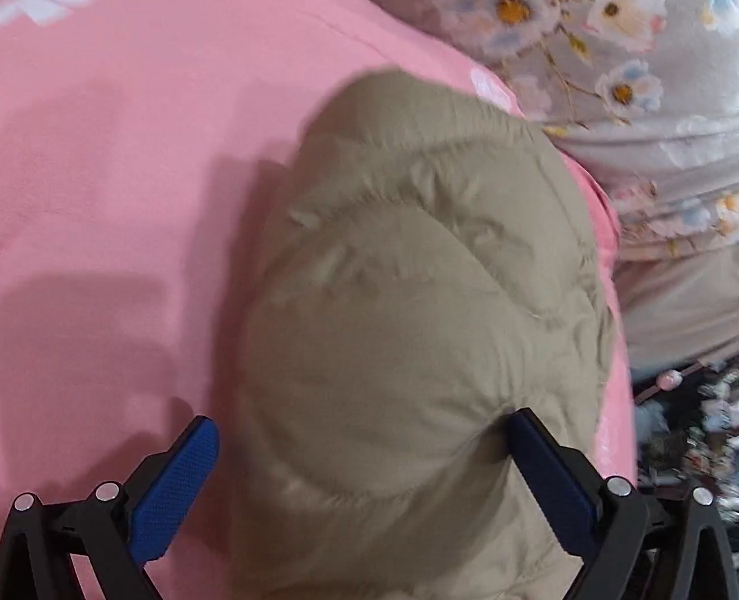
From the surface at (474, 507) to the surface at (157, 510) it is 9 cm.
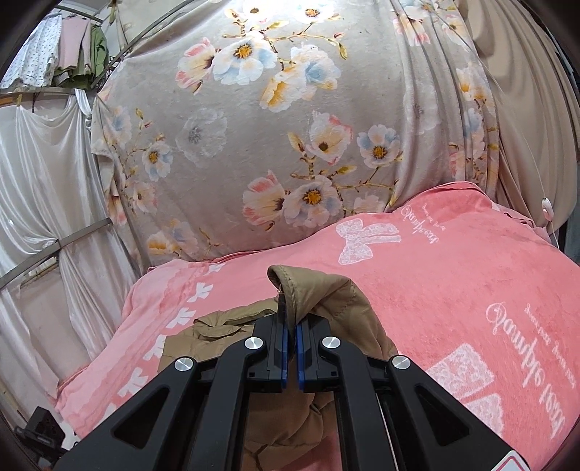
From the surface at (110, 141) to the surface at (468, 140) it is 147 cm.
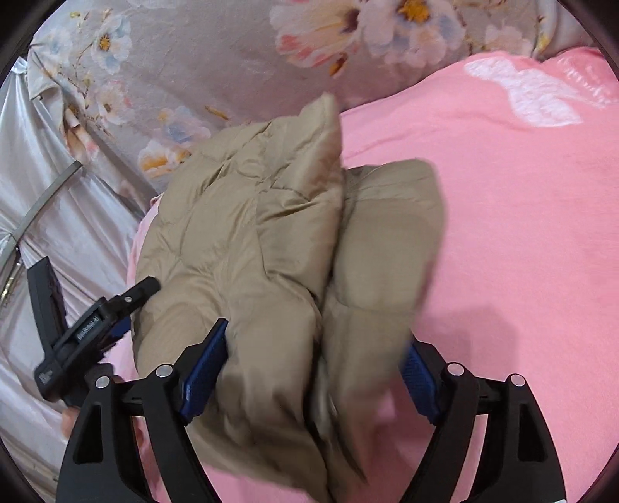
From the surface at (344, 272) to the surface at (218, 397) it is 9 cm.
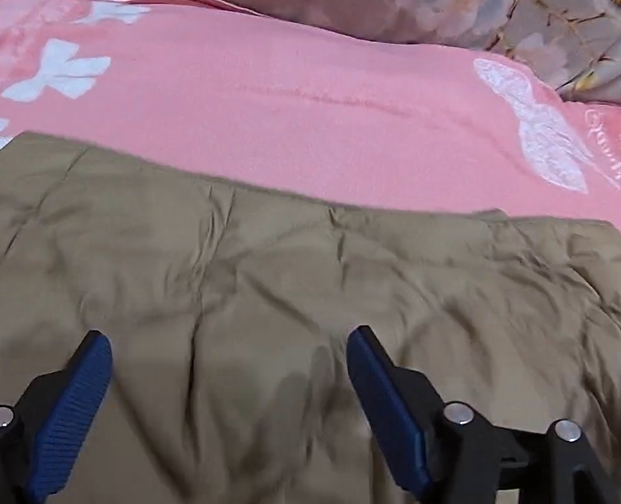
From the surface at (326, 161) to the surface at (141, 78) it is 20 cm.
